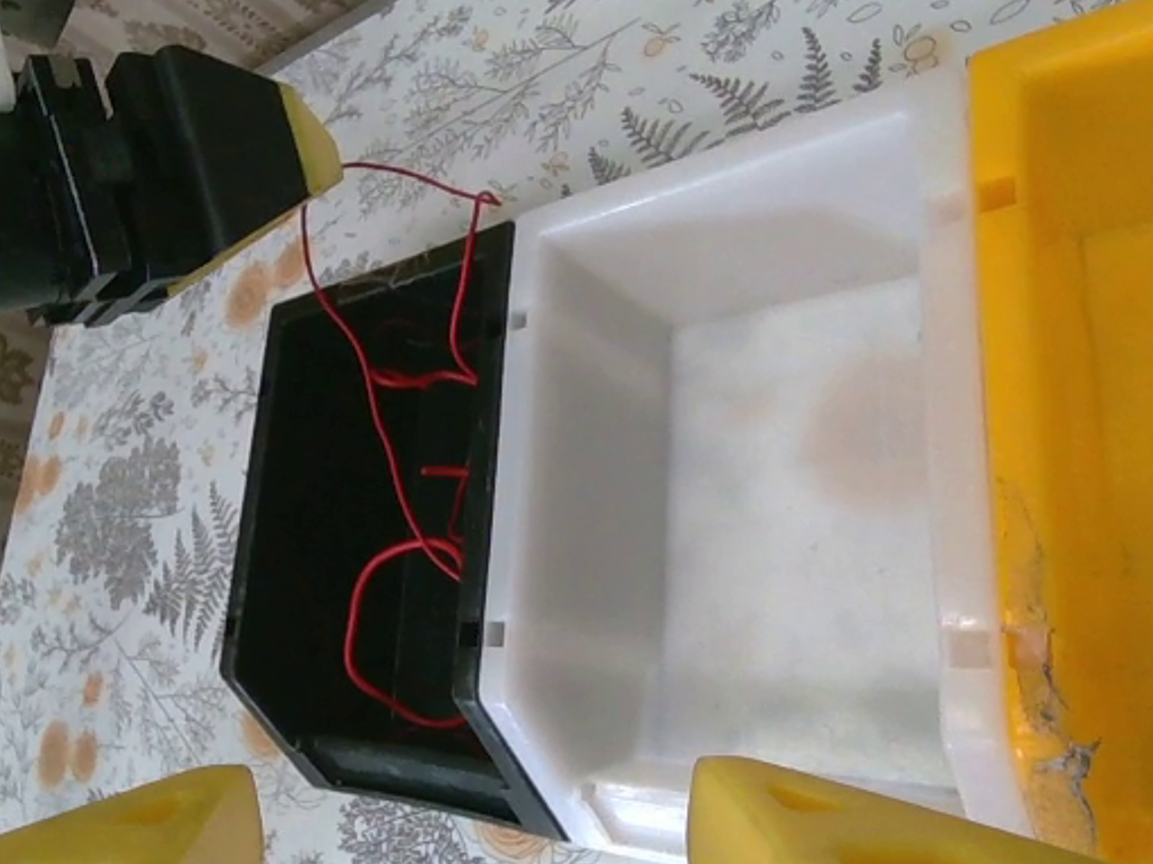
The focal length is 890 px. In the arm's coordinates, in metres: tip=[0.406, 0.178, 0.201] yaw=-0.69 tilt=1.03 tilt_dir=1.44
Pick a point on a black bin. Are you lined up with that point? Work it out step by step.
Black bin: pixel (378, 756)
Where the gripper would land if lowered vertically: (952, 800)
Gap right in the picture ≈ -0.163 m
Gap up in the picture ≈ 0.018 m
Picture right, in the arm's axes = (cos(yaw), sin(yaw)) = (cos(-0.69), sin(-0.69)) = (0.771, -0.637)
Picture up, in the arm's axes = (-sin(yaw), cos(yaw)) = (0.637, 0.771)
Move = gap right * picture right + gap up * picture up = -0.163 * (0.771, -0.637) + 0.018 * (0.637, 0.771) = (-0.114, 0.118) m
New position = tip + move = (0.406, 0.178) + (-0.114, 0.118) = (0.292, 0.296) m
Length of the move = sqrt((-0.114)^2 + 0.118^2) = 0.164 m
Lined up (within 0.02 m)? 0.164 >= 0.02, so no
